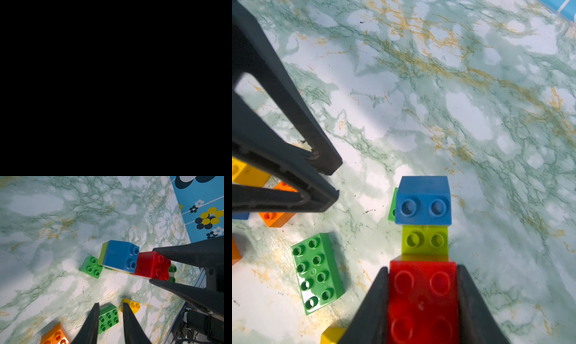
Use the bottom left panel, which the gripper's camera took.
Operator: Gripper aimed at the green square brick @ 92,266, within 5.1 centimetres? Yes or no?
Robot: Yes.
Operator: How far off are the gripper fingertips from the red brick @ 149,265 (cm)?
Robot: 6.7 centimetres.
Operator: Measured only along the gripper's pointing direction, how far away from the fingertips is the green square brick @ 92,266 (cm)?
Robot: 8.3 centimetres.
